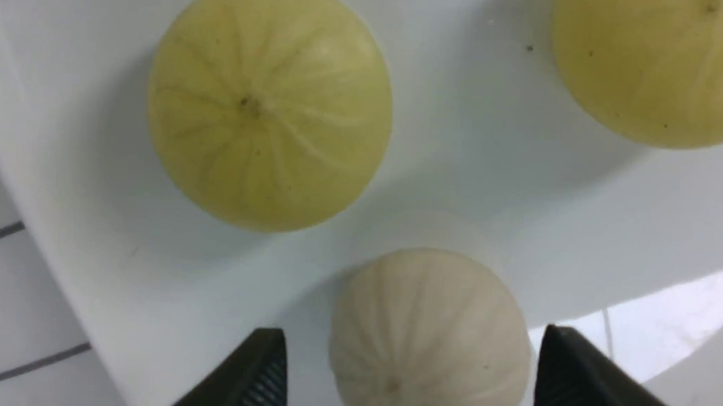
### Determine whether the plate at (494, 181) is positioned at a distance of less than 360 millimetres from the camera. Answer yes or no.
Yes.

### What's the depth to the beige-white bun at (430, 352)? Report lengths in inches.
Its depth is about 5.4 inches.

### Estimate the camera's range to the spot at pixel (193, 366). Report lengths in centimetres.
The camera is 18.4 centimetres from the spot at pixel (193, 366).

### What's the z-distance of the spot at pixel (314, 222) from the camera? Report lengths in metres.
About 0.141 metres from the camera.

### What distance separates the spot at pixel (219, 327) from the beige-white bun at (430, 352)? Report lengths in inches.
About 2.9 inches.

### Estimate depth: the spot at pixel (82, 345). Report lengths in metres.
0.193 metres, roughly.

